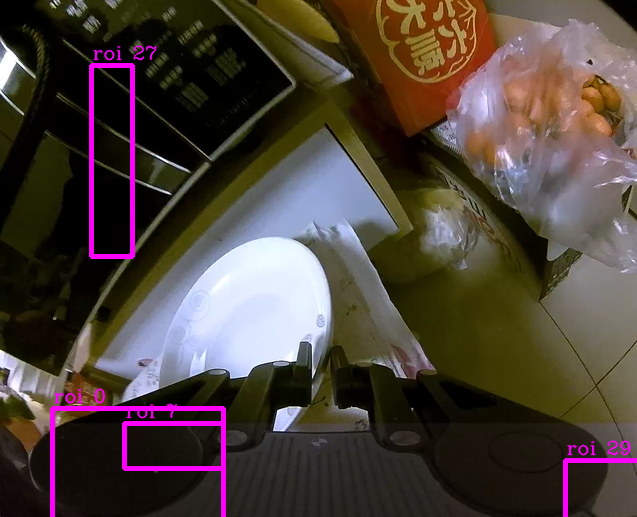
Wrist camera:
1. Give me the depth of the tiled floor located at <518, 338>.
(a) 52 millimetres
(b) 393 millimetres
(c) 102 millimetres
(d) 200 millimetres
(b) 393 millimetres
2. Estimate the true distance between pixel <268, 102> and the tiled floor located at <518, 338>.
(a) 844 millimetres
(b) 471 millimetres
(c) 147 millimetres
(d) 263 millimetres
(b) 471 millimetres
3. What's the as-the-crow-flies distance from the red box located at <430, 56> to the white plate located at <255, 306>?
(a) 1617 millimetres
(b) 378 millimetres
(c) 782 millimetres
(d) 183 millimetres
(b) 378 millimetres
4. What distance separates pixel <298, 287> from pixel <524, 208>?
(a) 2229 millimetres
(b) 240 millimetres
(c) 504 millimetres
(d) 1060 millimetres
(b) 240 millimetres
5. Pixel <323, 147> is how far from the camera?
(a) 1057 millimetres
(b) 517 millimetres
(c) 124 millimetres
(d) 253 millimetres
(d) 253 millimetres
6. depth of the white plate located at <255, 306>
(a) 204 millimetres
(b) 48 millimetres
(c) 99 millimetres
(a) 204 millimetres
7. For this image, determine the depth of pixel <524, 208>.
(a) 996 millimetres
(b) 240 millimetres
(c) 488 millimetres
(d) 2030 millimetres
(b) 240 millimetres
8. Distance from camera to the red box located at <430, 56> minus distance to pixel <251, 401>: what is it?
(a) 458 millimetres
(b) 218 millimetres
(b) 218 millimetres
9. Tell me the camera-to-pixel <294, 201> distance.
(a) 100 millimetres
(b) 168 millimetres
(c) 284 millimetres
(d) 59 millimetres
(c) 284 millimetres
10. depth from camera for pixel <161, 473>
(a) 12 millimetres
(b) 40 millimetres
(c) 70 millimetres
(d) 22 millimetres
(b) 40 millimetres
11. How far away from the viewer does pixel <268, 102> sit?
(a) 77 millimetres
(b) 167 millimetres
(b) 167 millimetres
